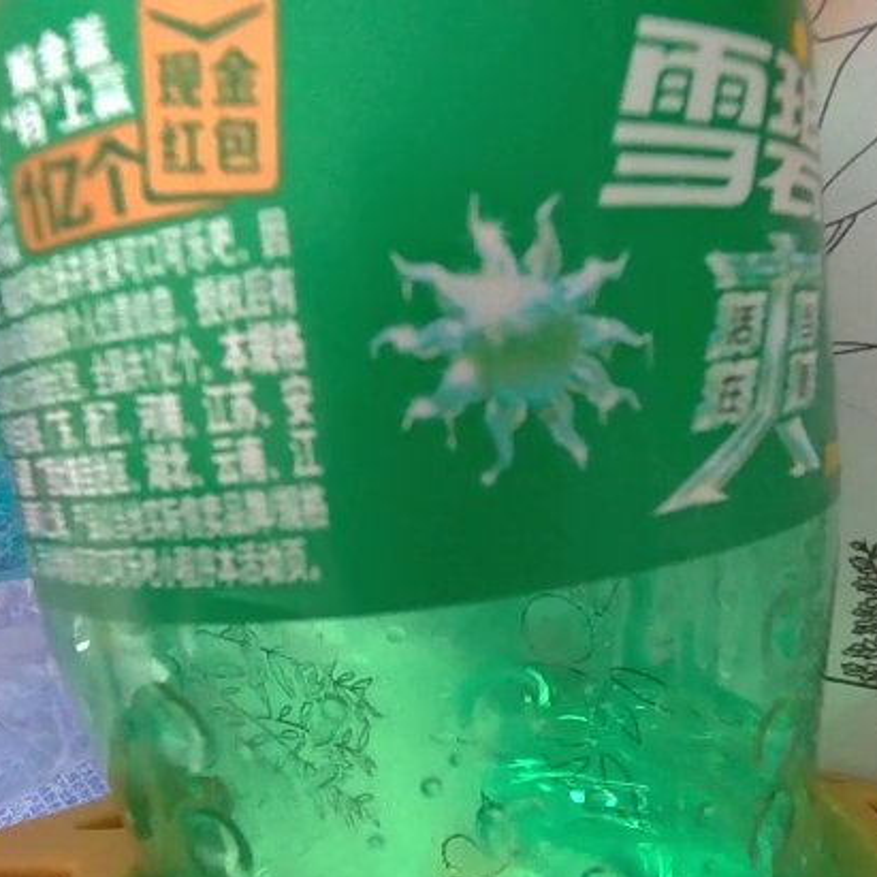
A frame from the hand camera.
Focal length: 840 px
Determine the left-right offset of the green bottle at (479, 641) from the fingertips. Answer in mm. Reply in plain English.
Answer: Lining my fingers up with the green bottle at (479, 641) takes a sideways move of 2 mm to the left.
